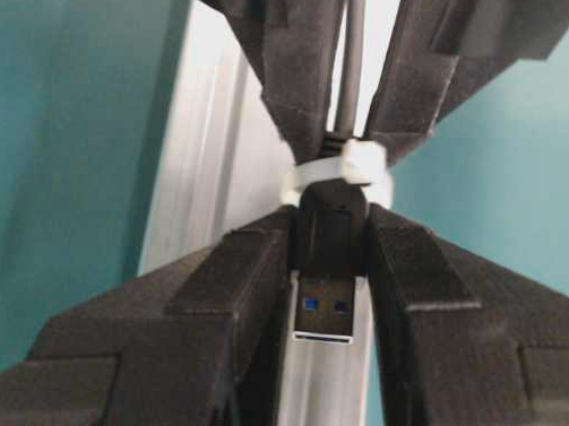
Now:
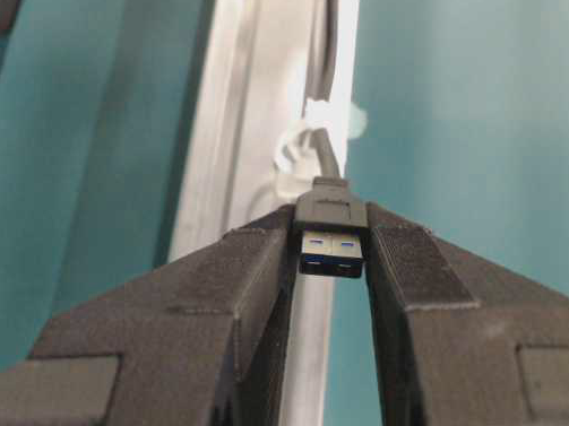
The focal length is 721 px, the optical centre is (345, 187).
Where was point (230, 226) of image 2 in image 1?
hidden
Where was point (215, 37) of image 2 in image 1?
[198, 12]
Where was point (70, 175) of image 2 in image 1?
out of view
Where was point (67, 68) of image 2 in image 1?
out of view
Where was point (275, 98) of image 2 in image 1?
hidden
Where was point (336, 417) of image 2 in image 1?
out of view
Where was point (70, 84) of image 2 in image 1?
out of view
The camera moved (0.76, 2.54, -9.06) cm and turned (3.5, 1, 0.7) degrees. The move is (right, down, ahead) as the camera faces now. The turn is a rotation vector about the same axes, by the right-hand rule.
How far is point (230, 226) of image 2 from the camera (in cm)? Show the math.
Match in image 1: hidden, so can't triangulate
Estimated depth ~ 27.2 cm
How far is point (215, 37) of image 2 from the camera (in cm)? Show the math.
Match in image 1: (198, 12)
Lens distortion: small
With the camera's turn undone = (198, 12) rotated by (-3.5, -1, -0.7) degrees = (185, 59)
Disparity in x = 185 - 215 = -30 px
Pixels from centre = 185 - 345 = -160 px
Depth = (focal length * move right - pixels from centre * move ahead) / disparity = (721 * 0.76 - (-160) * (-9.06)) / (-30) = (547.96 - 1449.6) / (-30) = -901.64 / (-30) = 30.1 cm
